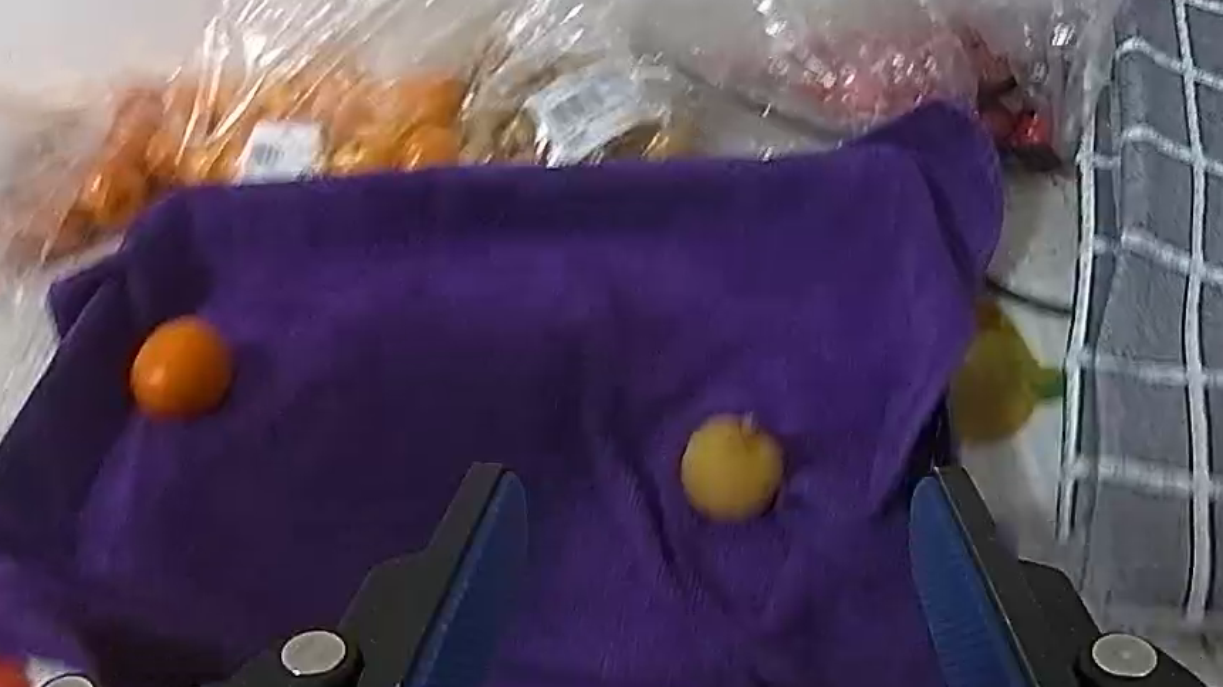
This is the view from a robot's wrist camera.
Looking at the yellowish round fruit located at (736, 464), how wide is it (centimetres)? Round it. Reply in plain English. For the yellowish round fruit located at (736, 464), the width is 3 cm.
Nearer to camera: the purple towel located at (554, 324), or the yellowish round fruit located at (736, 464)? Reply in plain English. Of the purple towel located at (554, 324) and the yellowish round fruit located at (736, 464), nearest the camera position is the yellowish round fruit.
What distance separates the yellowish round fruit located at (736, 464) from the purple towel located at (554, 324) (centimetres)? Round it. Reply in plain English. The Euclidean distance from the yellowish round fruit located at (736, 464) to the purple towel located at (554, 324) measures 10 cm.
